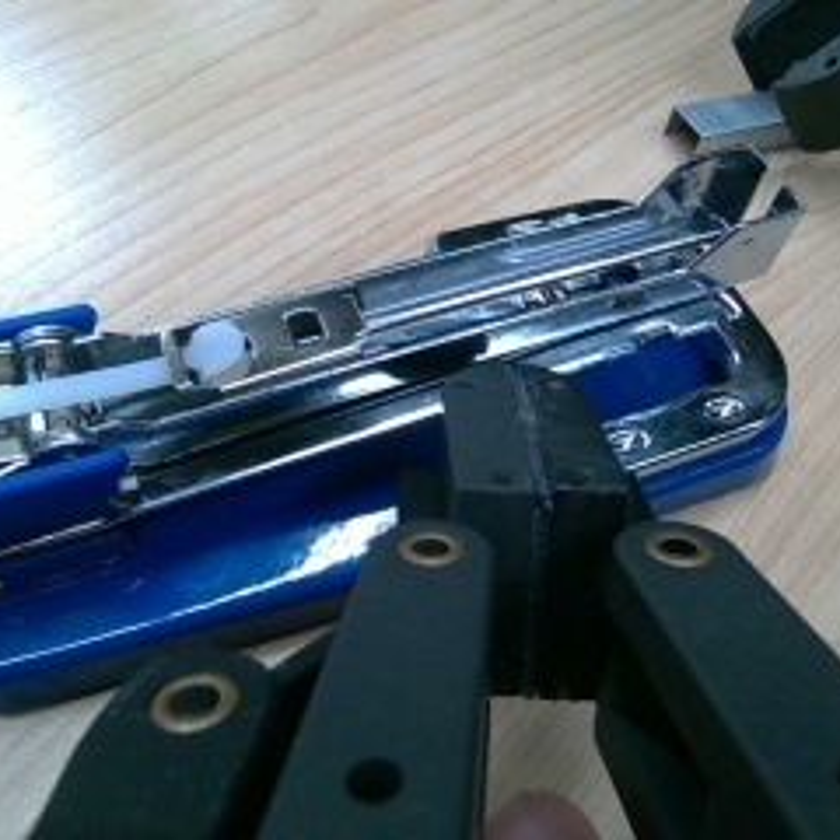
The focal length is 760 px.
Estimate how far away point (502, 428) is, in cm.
8.1
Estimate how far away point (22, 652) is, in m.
0.09
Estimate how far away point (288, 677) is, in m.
0.06
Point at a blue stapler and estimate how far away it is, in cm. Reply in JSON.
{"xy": [36, 470], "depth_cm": 8.5}
